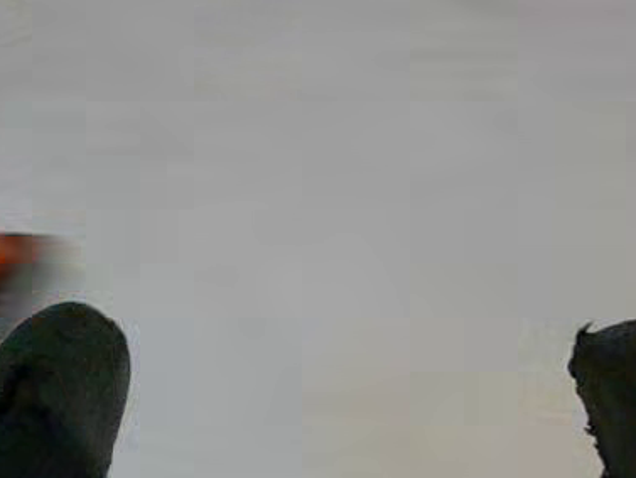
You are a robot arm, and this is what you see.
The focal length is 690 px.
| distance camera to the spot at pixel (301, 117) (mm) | 431 |
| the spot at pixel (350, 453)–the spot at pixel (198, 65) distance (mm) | 346 |
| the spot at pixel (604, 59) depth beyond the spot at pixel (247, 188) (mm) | 67 |
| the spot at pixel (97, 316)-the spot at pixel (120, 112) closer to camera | spot at pixel (97, 316) |
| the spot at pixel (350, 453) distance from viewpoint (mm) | 245 |
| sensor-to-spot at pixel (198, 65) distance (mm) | 506 |
